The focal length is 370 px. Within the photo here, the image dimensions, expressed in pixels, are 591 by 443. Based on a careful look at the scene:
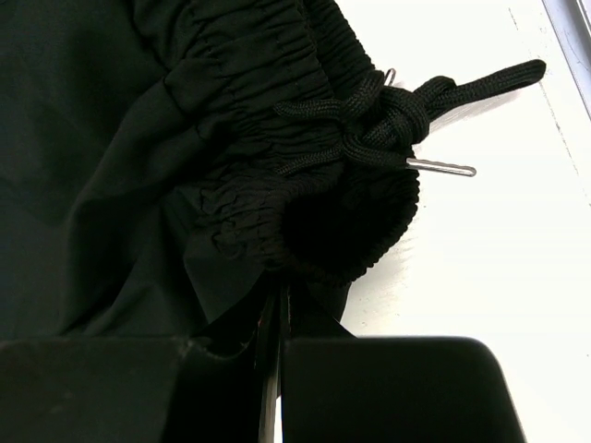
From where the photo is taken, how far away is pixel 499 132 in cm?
13.7

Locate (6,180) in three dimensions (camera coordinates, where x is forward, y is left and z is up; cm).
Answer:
(19.1, 15.4, 2.3)

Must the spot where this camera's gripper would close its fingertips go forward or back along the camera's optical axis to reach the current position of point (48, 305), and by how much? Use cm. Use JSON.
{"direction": "forward", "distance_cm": 6.0}

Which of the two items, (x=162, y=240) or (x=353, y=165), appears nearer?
(x=353, y=165)

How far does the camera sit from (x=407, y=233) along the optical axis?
0.159m

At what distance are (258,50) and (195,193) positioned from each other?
0.211 ft

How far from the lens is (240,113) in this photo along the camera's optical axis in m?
0.145

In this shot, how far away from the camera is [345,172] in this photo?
14.2 cm

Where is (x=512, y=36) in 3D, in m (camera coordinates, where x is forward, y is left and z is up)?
(0.127, -0.075, 0.066)

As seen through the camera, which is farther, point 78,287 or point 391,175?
point 78,287

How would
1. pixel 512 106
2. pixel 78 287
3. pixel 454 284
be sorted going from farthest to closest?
pixel 78 287 > pixel 454 284 > pixel 512 106

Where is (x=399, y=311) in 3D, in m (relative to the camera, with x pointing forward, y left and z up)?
(0.171, -0.048, -0.041)

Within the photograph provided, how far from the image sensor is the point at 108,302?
198mm

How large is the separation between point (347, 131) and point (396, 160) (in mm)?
21

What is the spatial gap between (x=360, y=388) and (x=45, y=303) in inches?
9.34

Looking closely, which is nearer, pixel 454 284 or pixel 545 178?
pixel 545 178

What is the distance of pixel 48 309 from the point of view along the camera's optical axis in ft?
0.688

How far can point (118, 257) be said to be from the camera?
18.8 cm

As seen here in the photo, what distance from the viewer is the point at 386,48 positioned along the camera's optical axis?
0.137 meters

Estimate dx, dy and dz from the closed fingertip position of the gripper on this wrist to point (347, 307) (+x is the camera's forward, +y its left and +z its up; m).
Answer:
(0.028, -0.030, -0.021)

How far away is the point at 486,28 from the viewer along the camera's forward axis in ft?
0.418

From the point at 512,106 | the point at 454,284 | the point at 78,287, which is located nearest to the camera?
the point at 512,106

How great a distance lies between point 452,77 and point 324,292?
9.4 centimetres

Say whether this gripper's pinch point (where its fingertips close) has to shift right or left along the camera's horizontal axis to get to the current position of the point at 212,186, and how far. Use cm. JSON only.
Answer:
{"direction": "left", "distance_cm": 3.1}

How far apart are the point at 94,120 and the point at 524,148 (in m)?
0.182

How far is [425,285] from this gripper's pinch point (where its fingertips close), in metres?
0.065
